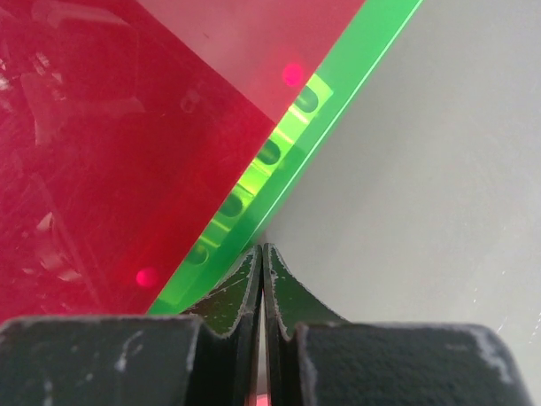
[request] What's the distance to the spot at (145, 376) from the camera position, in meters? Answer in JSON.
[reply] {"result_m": 0.030}
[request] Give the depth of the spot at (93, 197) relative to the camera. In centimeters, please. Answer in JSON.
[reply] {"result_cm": 12.3}
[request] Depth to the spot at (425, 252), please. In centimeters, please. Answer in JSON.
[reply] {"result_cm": 19.5}
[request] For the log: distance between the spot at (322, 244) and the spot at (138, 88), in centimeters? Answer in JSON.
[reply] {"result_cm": 10.3}
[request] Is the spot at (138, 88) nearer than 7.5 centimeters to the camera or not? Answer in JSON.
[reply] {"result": false}
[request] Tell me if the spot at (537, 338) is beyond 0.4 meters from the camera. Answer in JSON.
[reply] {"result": false}
